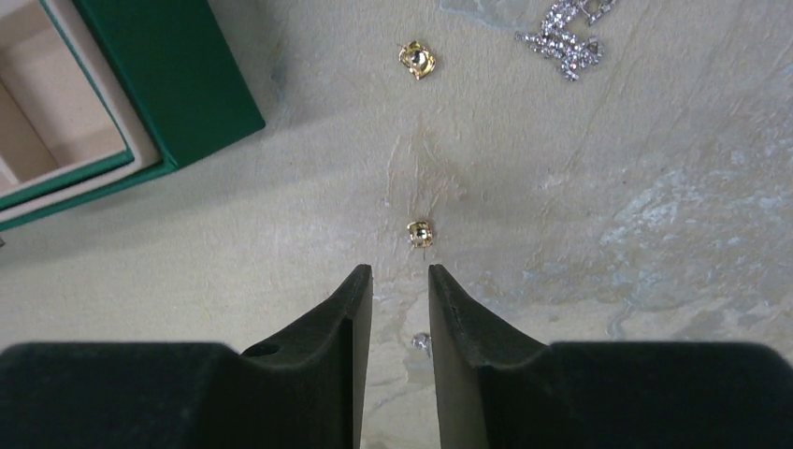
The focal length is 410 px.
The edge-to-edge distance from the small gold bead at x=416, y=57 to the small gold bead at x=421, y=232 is 0.06 m.
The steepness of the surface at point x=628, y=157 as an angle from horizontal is 0 deg.
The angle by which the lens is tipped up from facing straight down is 26 deg.
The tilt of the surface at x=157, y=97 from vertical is 2 deg.
